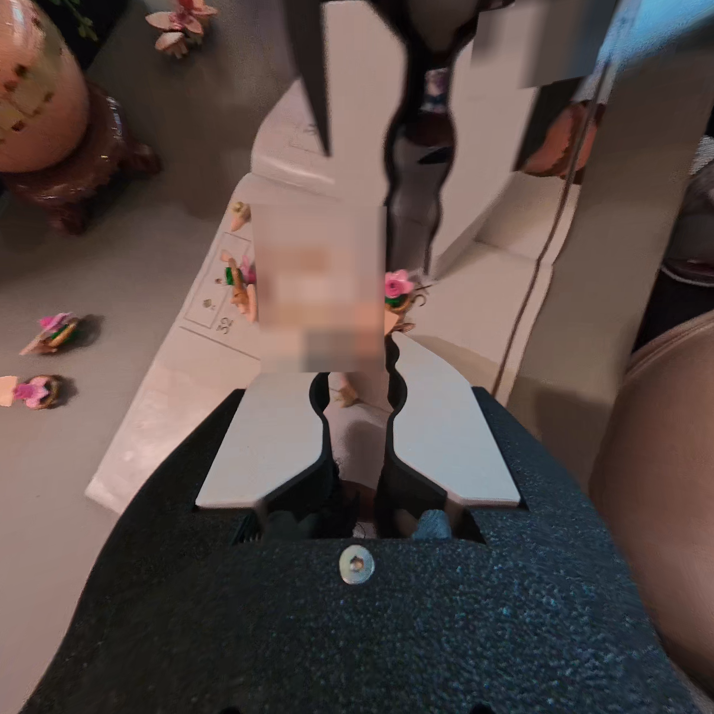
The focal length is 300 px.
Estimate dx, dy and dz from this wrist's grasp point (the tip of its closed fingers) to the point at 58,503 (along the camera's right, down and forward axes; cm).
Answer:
(-15.4, 8.5, 1.1)

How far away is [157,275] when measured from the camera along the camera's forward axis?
0.570ft

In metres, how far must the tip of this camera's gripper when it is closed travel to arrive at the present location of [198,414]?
0.092

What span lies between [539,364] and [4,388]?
0.275m

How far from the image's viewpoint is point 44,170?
16.1 centimetres

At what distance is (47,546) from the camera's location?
0.151 meters

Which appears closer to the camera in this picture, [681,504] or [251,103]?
[681,504]

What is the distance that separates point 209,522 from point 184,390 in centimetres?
11.8

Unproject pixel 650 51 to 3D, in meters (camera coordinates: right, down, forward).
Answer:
(0.164, -0.171, 0.168)

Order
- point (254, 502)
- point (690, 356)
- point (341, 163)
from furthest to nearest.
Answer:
point (690, 356), point (341, 163), point (254, 502)

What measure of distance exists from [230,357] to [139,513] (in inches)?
4.17

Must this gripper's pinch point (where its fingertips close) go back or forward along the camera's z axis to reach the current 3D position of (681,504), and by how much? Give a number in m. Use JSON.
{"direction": "forward", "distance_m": 0.019}

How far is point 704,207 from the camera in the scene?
0.701 ft

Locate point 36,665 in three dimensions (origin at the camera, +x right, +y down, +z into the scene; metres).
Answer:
(-0.151, 0.146, 0.142)

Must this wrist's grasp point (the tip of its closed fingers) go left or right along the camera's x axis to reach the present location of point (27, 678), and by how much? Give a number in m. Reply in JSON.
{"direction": "left", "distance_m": 0.155}

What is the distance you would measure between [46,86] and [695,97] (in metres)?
0.318

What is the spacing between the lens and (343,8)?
9.0 centimetres

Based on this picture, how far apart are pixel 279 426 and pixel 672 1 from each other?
1.032 ft

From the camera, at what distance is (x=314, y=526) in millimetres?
137

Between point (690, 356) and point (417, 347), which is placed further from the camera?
point (690, 356)

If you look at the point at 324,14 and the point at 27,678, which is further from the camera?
the point at 27,678

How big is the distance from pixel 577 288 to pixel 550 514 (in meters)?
0.131

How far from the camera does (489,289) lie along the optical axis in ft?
0.499

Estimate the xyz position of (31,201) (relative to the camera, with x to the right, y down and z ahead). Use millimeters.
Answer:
(-180, -86, 166)

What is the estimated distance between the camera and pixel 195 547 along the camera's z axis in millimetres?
56

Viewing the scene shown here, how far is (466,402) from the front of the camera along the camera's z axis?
8.7 centimetres

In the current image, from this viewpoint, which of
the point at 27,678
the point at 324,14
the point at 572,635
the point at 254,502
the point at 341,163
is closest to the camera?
the point at 572,635
